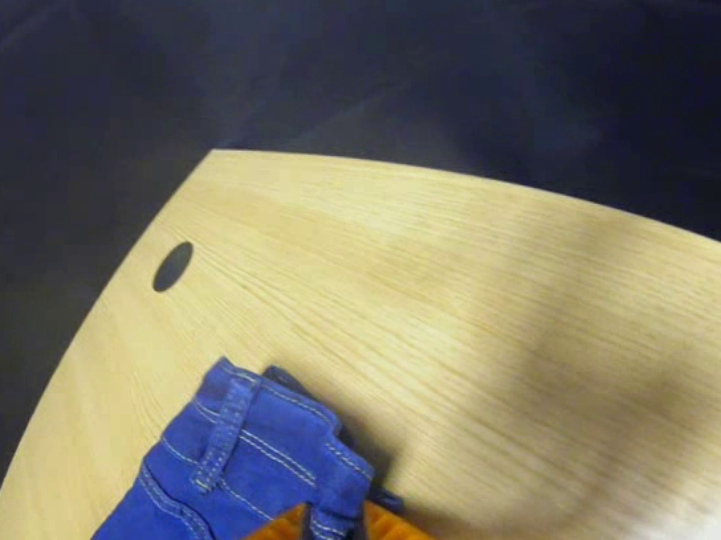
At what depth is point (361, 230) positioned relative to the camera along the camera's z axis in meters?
0.228

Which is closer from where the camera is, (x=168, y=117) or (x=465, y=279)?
(x=465, y=279)

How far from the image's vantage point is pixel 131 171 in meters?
0.398

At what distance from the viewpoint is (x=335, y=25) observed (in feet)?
1.244

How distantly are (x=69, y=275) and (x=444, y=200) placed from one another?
39.3cm

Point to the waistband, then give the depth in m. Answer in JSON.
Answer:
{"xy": [343, 506], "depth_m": 0.119}

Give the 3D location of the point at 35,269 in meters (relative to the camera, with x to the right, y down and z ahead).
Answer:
(-0.338, -0.015, 0.351)

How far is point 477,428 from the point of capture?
0.133 metres

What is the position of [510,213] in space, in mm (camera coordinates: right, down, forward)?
(67, -30, 180)

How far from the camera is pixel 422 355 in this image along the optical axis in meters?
0.163

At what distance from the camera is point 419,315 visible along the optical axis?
0.175 meters

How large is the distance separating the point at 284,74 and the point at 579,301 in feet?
1.446

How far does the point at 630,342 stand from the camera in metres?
0.121

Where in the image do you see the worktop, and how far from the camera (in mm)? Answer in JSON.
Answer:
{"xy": [533, 346], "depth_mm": 140}

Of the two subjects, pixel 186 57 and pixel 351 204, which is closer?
pixel 351 204

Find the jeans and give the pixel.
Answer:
(191, 491)

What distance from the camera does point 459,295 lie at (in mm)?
171

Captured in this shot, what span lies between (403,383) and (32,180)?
40.8cm

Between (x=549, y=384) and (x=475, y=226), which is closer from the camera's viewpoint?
(x=549, y=384)

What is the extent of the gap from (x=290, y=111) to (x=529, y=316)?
0.440m
